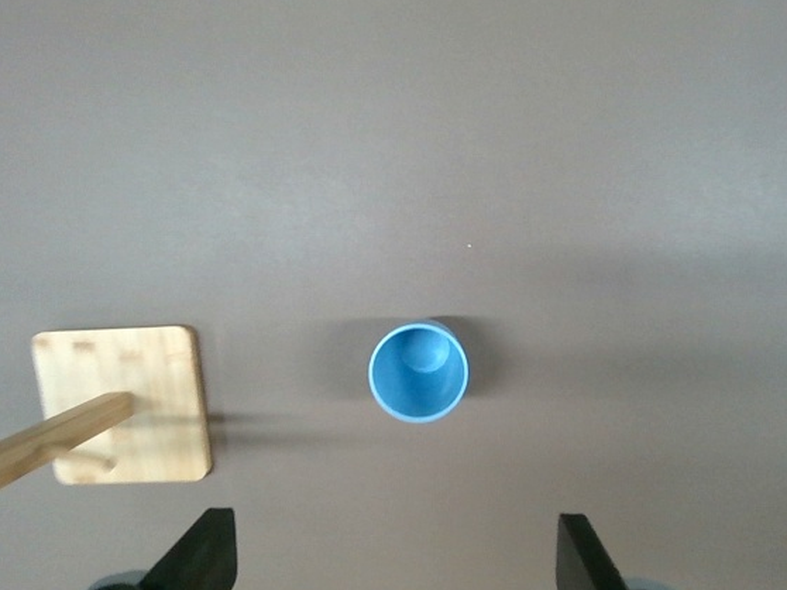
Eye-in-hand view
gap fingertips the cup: 37 cm
